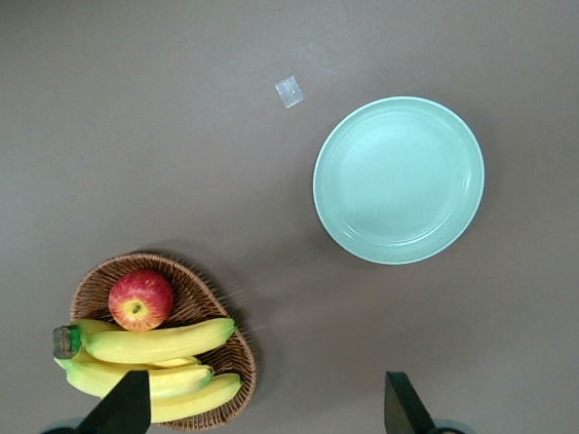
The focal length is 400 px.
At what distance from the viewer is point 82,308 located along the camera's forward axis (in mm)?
521

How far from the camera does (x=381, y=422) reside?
0.57 metres

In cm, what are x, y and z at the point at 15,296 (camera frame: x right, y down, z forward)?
(-38.2, 11.1, 55.1)

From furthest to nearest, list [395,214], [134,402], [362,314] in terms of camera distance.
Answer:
[362,314] > [395,214] > [134,402]

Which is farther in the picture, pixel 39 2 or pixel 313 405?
pixel 313 405

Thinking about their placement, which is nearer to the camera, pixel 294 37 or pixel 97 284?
pixel 294 37

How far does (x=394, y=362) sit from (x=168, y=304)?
31.6 cm

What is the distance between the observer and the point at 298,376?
55.9 cm

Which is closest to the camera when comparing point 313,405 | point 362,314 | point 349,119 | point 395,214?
point 349,119

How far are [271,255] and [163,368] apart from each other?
205 mm

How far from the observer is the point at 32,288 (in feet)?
1.80

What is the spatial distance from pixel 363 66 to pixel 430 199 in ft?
0.57

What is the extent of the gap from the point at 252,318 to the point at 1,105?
40.9cm

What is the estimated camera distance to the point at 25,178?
0.51 meters

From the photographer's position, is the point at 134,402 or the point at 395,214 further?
the point at 395,214

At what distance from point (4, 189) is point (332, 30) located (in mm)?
454

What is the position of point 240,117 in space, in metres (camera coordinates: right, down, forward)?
(-0.057, -0.117, 0.475)

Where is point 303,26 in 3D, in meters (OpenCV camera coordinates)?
(0.016, -0.212, 0.447)

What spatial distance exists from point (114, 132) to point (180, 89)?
0.10 meters

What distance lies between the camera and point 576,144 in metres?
0.46

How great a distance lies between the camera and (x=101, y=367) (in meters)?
0.47

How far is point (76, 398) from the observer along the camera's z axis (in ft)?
1.93

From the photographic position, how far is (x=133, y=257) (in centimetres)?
49.2
